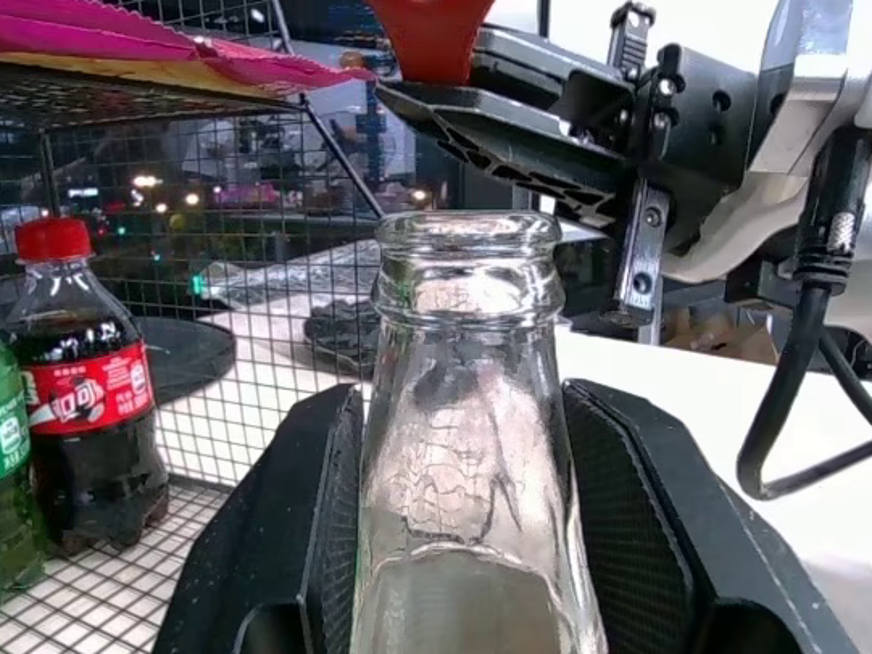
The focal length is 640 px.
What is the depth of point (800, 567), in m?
0.061
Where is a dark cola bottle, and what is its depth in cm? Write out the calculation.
Pixel: (74, 340)
Endpoints: (52, 219), (112, 544)
Apparent span = sqrt((112 - 52)^2 + (544 - 219)^2) = 330 px
Actual span: about 15.3 cm
Distance from the camera = focal length * actual span / apparent span = 640 * 15.3 / 330 = 29.7 cm
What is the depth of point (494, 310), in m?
0.093
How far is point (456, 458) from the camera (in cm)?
9.5
